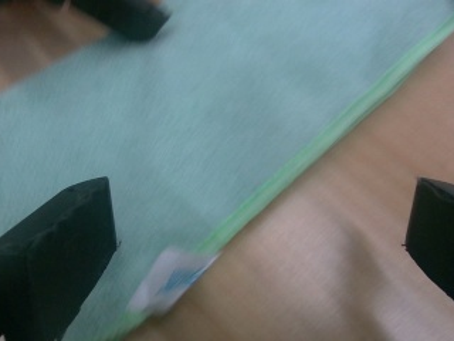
Find the distance between the white tag and the camera. 114 mm.
Quick one: depth of the green terry cloth? 142 mm.
Find the true width of the white tag. 15 mm.
